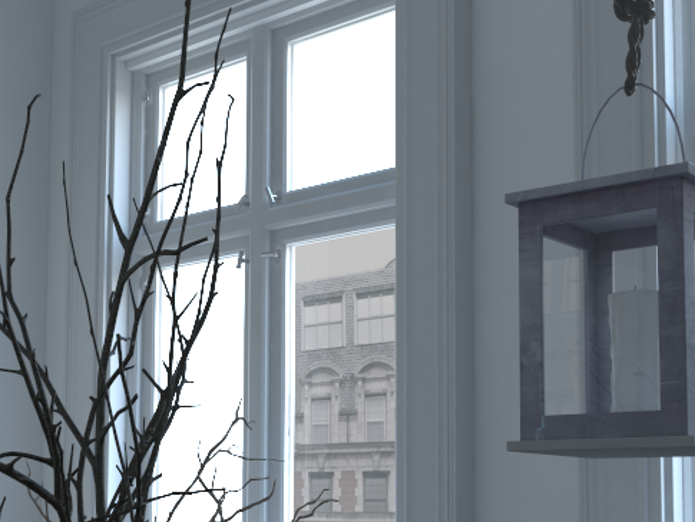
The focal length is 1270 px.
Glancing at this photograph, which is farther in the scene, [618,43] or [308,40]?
[308,40]

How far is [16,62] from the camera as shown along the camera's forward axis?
4029mm

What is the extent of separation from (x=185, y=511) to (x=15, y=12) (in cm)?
169

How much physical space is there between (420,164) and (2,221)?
152 centimetres

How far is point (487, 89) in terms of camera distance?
302 centimetres

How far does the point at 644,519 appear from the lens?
8.30 feet

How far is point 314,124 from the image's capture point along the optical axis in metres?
3.46

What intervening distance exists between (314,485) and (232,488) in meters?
0.30

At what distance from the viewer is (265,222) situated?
345cm

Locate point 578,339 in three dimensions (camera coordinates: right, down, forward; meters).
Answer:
(0.27, 0.09, 1.54)

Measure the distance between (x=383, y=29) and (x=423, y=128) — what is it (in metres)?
0.43

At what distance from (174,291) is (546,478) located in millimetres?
1875

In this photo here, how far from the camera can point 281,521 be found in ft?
10.8

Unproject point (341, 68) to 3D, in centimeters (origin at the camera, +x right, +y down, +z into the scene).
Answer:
(-2, -50, 343)

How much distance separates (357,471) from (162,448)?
0.74 metres

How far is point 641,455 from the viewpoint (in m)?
1.63

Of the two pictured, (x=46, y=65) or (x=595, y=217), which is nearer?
(x=595, y=217)

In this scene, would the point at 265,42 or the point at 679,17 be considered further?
the point at 265,42

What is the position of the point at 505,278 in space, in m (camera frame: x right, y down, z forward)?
(0.35, 0.04, 2.91)

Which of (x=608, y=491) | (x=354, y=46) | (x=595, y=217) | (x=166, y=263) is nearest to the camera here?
(x=595, y=217)

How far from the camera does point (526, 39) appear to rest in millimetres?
2974

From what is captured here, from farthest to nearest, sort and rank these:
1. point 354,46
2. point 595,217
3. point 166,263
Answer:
point 166,263 > point 354,46 > point 595,217

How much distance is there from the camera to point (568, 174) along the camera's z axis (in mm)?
2849
